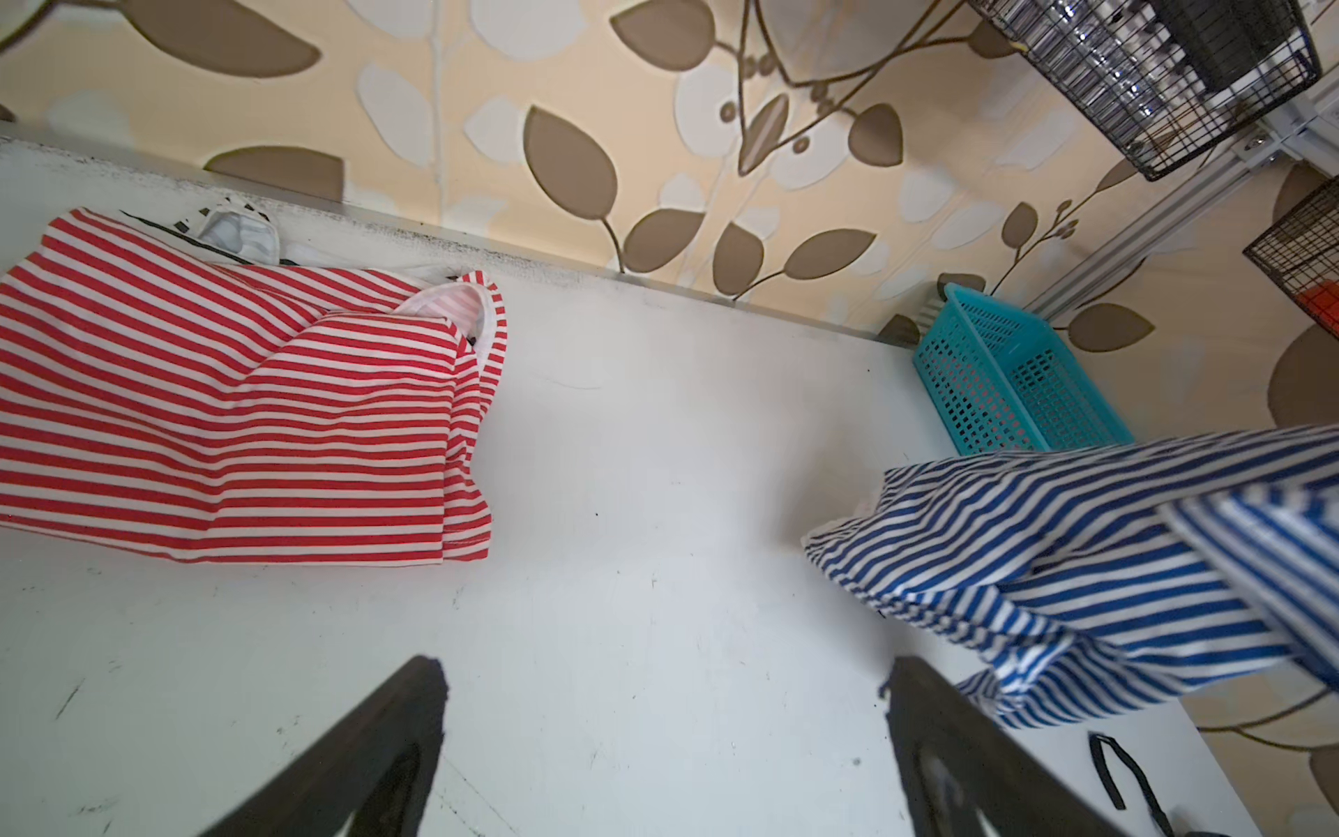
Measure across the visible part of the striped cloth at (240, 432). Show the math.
Real size ≈ 17.1 cm
Edges: (220, 561), (267, 267)
Size in pixels = √((267 − 220)² + (561 − 267)²) = 298 px
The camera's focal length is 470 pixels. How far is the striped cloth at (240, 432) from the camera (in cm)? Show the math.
Depth = focal length × real size / size in pixels = 470 × 17.1 / 298 = 27.0 cm
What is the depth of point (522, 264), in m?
0.47
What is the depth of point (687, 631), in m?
0.34
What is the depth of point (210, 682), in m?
0.23
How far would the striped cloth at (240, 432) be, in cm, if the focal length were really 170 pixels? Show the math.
Depth = focal length × real size / size in pixels = 170 × 17.1 / 298 = 9.8 cm
